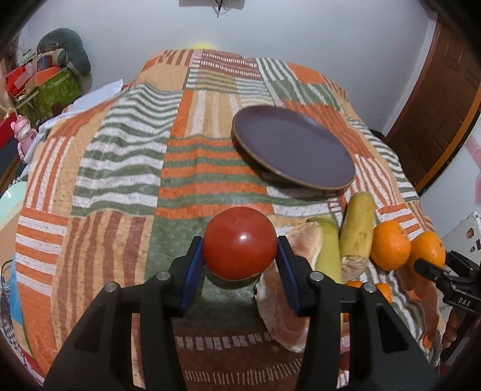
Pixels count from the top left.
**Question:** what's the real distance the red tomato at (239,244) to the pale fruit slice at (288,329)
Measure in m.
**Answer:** 0.063

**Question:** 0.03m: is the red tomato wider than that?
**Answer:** Yes

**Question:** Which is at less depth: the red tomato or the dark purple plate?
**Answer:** red tomato

